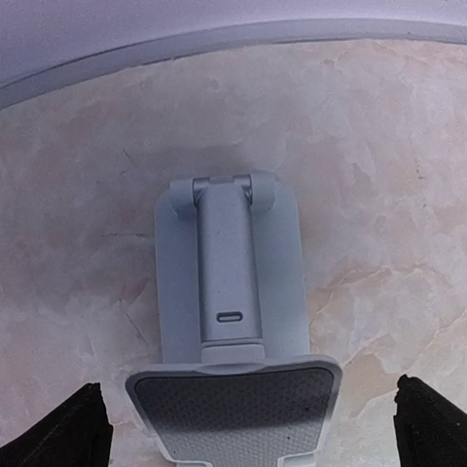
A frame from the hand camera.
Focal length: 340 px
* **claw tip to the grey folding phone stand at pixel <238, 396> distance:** 0.4 cm
